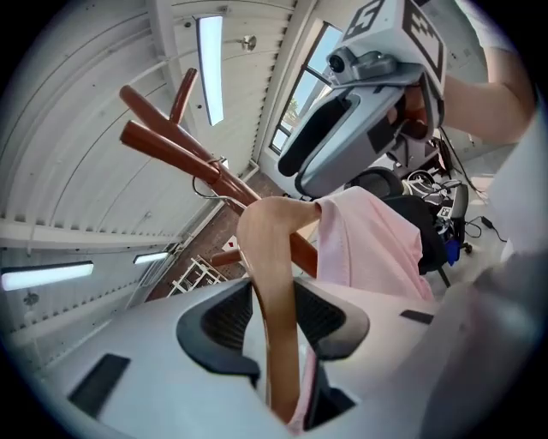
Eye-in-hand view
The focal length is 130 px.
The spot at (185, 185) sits 236 cm from the camera.
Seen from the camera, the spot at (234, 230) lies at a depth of 394 cm.
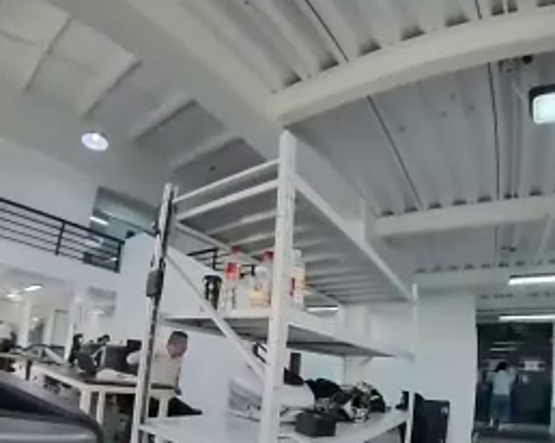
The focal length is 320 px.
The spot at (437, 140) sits 231 cm from the camera.
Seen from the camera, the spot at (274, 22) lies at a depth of 163 cm.
